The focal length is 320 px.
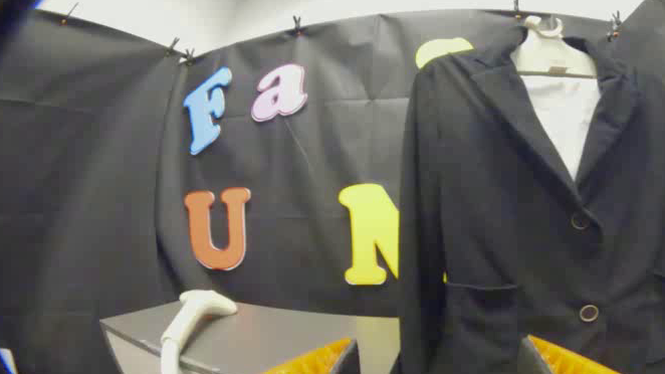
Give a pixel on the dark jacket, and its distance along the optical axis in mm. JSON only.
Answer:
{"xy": [558, 251], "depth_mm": 289}

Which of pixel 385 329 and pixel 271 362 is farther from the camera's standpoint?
pixel 385 329

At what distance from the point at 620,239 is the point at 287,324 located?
0.562m

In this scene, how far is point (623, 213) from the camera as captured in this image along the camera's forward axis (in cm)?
27.0

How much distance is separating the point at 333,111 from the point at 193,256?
744 mm

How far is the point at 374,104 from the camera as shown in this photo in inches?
37.96

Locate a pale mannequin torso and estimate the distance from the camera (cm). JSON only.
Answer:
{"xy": [560, 110], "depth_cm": 34.9}

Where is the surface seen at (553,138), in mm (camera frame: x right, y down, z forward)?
(276, -80, 341)

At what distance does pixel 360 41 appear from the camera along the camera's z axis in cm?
103.5

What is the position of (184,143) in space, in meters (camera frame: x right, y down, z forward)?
(-0.589, -0.197, 1.138)

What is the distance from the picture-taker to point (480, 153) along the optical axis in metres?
0.362

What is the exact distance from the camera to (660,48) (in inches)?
18.34

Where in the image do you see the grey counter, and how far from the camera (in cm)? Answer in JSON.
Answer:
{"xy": [276, 332], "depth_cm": 50.5}

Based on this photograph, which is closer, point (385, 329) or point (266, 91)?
point (385, 329)

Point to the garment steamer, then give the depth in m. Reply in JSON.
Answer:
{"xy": [188, 332], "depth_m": 0.418}

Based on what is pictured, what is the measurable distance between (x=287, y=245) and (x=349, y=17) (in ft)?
3.249

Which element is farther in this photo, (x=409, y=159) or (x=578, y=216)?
(x=409, y=159)

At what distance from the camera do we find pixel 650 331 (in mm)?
201

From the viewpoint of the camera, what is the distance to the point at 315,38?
1.080 metres

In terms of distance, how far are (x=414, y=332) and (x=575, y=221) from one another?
0.857ft

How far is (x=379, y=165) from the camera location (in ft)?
3.014
